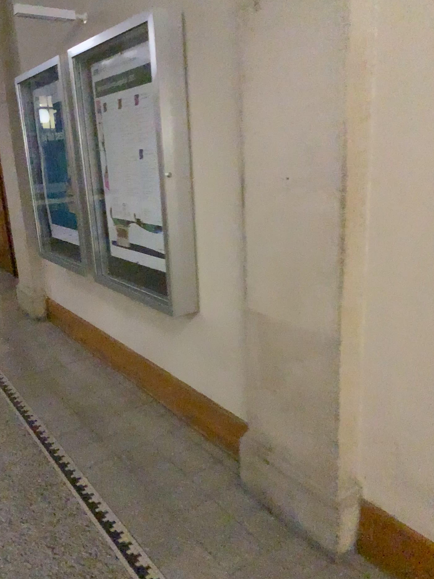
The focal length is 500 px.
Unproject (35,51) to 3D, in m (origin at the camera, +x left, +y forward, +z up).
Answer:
(1.50, 4.09, 1.98)

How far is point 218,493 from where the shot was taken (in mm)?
2340

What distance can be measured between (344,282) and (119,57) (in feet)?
6.38

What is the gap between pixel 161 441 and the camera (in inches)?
109

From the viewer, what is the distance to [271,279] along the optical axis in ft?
6.51

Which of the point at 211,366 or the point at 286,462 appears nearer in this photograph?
the point at 286,462

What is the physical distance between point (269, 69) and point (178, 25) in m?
0.79

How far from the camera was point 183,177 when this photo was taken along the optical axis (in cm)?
249

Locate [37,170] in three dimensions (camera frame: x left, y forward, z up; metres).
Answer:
(1.56, 4.32, 1.04)

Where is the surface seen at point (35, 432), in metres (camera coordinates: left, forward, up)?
(1.06, 2.91, -0.83)

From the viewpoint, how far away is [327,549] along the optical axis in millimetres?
1988

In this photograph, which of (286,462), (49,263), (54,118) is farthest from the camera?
(49,263)

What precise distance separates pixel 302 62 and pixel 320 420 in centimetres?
130

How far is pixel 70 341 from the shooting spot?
437 centimetres

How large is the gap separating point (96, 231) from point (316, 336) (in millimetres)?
2008

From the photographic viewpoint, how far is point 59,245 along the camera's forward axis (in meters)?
4.29

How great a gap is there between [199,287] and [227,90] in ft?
3.33

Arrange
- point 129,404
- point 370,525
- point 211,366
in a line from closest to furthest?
point 370,525 → point 211,366 → point 129,404

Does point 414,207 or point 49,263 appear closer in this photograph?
point 414,207

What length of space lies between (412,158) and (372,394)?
2.79 ft

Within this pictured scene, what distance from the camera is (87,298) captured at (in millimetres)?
4142

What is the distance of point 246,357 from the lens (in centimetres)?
228

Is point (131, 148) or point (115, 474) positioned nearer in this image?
point (115, 474)
